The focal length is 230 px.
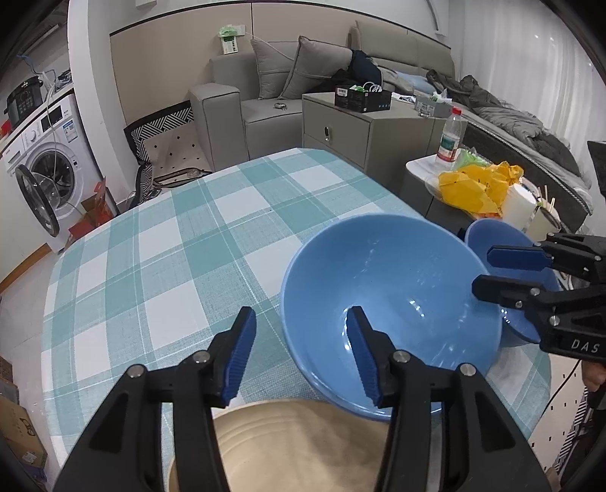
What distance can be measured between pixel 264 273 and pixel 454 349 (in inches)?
8.77

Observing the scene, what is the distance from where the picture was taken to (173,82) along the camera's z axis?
3.698 ft

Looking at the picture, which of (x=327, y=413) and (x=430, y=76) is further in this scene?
(x=430, y=76)

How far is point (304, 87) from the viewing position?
118.2 centimetres

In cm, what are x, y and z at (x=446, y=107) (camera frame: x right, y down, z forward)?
(60.3, -59.8, 68.6)

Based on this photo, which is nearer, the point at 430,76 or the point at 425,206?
the point at 425,206

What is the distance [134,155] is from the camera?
1273 millimetres

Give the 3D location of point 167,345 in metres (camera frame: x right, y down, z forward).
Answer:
(-0.150, 0.105, 0.214)

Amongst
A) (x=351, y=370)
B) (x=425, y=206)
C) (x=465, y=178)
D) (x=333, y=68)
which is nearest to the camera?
(x=351, y=370)

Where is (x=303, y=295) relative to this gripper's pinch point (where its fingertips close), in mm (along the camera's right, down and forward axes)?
(2, -2, 41)

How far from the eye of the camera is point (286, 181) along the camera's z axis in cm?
41.8

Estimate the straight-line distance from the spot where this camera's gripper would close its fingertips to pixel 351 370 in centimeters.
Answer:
8.3

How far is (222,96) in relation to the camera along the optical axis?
81.6 cm

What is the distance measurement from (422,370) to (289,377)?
0.164m

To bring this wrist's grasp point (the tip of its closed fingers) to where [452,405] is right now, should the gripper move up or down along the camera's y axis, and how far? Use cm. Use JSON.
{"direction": "down", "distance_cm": 1.8}

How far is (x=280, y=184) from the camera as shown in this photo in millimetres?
410

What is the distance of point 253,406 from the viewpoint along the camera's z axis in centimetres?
14.8

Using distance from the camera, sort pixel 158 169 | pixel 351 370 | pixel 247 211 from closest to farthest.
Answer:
1. pixel 351 370
2. pixel 247 211
3. pixel 158 169

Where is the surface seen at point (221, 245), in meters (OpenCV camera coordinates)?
(-0.112, -0.008, 0.313)

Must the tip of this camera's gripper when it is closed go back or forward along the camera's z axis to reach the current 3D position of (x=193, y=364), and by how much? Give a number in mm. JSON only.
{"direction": "back", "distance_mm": 61}

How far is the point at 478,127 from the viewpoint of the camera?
39.47 inches

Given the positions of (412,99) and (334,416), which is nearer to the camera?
(334,416)

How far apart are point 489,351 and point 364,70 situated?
160.4cm

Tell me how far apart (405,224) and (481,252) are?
5.56 inches

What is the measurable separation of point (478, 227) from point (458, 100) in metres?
2.260

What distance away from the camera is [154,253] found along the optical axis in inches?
11.96

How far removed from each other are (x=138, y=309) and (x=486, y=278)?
36.8 cm
